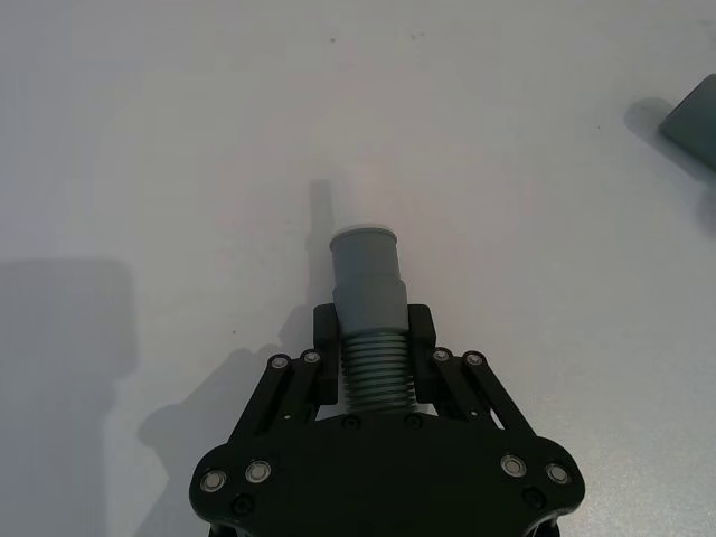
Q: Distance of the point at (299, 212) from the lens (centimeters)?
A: The depth is 19 centimeters.
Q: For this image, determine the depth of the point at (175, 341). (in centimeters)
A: 17 centimeters from the camera.
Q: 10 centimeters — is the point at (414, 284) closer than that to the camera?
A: No
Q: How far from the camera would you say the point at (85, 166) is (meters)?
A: Roughly 0.18 meters from the viewpoint.
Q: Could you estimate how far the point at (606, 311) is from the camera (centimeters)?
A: Around 20 centimeters.
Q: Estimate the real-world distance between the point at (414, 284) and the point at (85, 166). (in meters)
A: My estimate is 0.15 meters.
